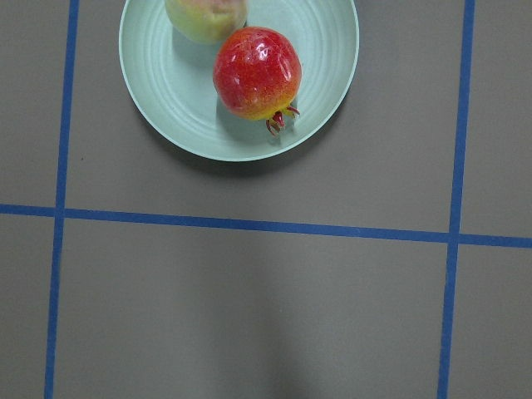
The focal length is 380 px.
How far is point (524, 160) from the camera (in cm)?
37.7
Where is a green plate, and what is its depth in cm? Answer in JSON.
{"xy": [167, 70], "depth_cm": 38.5}
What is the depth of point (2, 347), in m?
0.409
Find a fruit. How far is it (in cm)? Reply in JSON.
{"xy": [258, 66], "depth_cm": 31.9}
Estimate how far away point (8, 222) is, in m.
0.407
